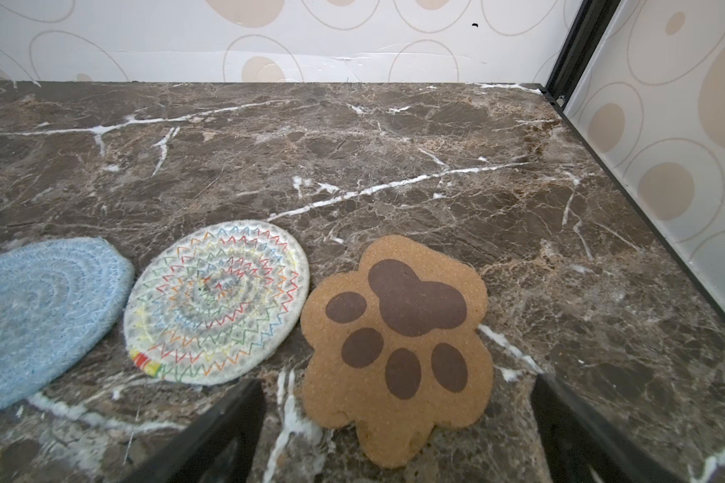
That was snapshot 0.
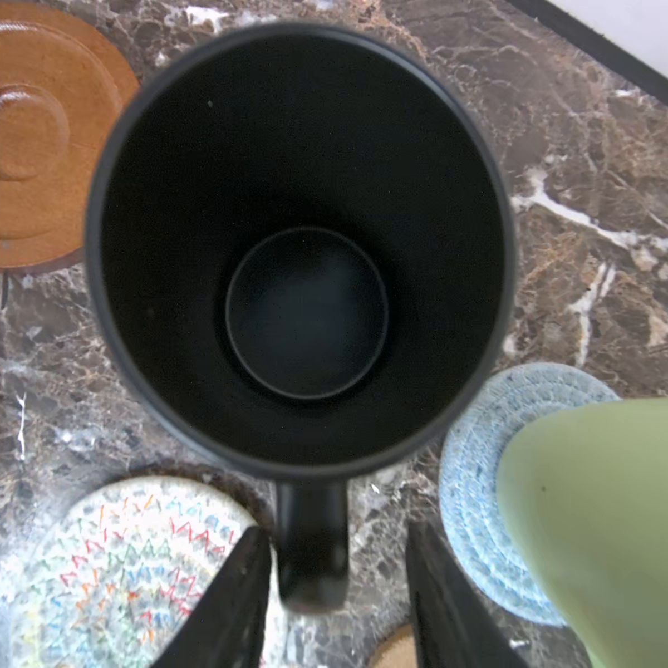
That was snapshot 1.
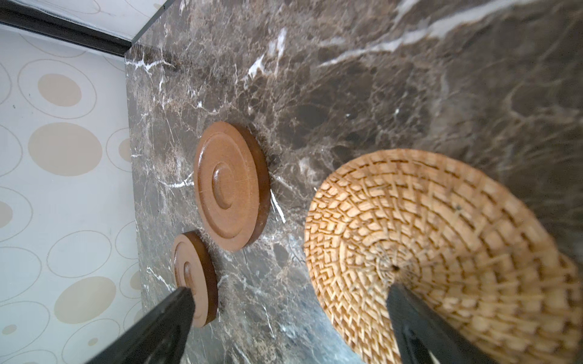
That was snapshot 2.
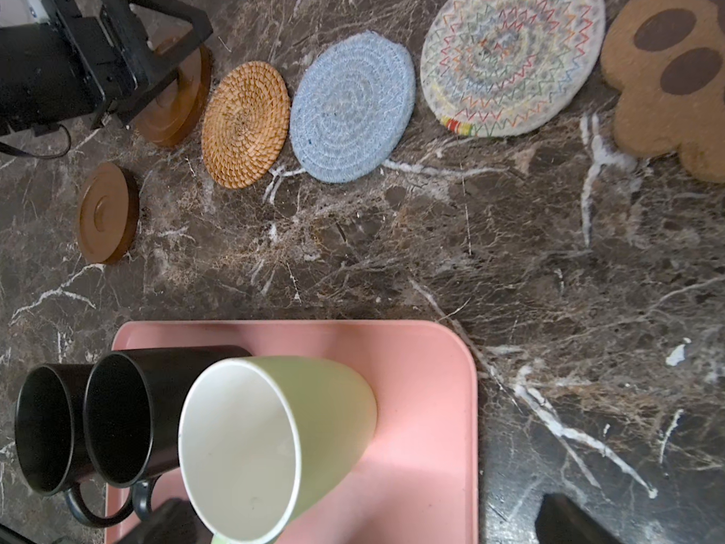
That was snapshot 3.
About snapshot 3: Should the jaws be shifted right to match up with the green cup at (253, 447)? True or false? false
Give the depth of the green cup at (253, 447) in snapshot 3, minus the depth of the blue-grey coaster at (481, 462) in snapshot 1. 5.0cm
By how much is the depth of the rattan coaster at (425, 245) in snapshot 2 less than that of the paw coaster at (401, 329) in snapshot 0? 8.5cm
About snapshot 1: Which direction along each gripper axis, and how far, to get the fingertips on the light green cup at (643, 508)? right: 7.0cm, up: 1.6cm, back: 0.4cm
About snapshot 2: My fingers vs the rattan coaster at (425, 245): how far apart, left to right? right: 5.8cm
